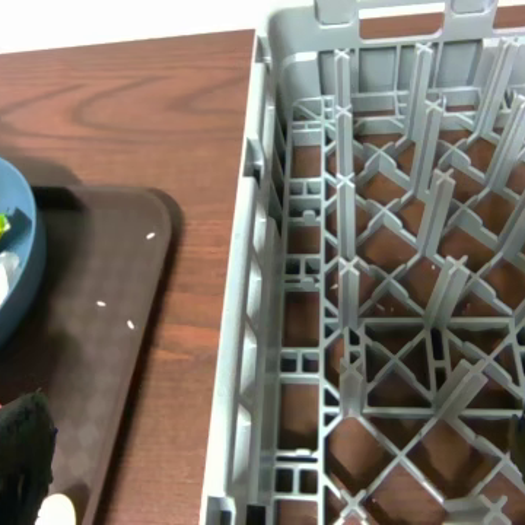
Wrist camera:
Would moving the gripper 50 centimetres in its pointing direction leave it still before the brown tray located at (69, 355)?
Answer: no
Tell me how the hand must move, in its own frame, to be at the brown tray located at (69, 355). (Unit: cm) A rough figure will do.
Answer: left: 15 / down: 13 / forward: 20
